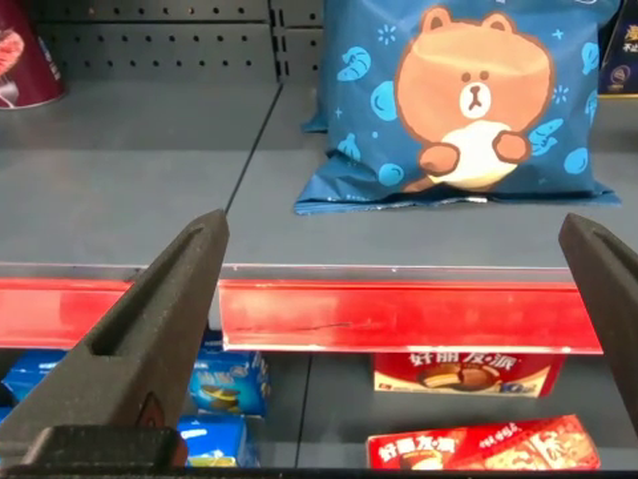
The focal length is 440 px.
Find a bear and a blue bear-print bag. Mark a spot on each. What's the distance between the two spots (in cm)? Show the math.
Bear: at (476, 68), depth ≈ 26.9 cm
Blue bear-print bag: at (457, 95), depth ≈ 27.5 cm
Gap in the image plane ≈ 1.8 cm
Depth gap = 27.5 − 26.9 = 0.6 cm
Straight-line distance = √(gap in the image plane² + depth gap²) = √(1.8² + 0.6²) = 1.9 cm
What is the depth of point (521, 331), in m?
0.253
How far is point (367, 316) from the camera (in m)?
0.251
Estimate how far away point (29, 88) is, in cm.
41.5
